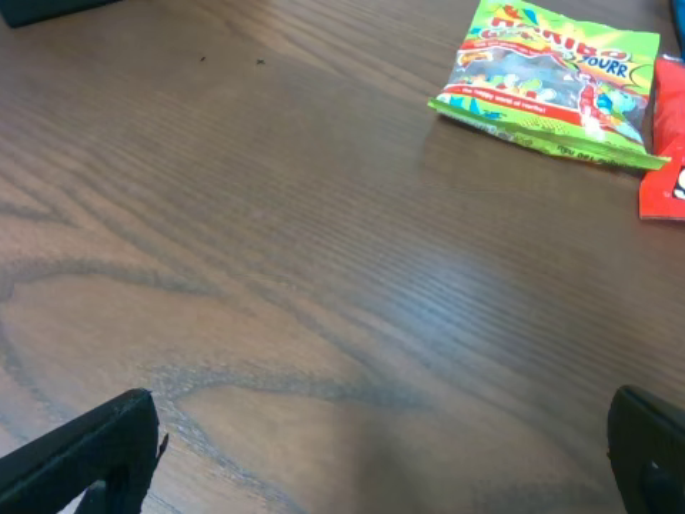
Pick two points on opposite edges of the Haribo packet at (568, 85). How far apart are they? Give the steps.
Actual span ≈ 13.0 cm
Opposite edges: (457, 58), (647, 105)
Span in the image = √((647 − 457)² + (105 − 58)²) = 196 px
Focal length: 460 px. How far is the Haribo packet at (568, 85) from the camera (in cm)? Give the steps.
Distance = focal length × actual span / span in the image = 460 × 13.0 / 196 = 30.5 cm
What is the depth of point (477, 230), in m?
0.255
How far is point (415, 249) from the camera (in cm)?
24.3
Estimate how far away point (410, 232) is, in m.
0.249
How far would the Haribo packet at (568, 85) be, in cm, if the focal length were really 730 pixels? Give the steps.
Distance = focal length × actual span / span in the image = 730 × 13.0 / 196 = 48.4 cm
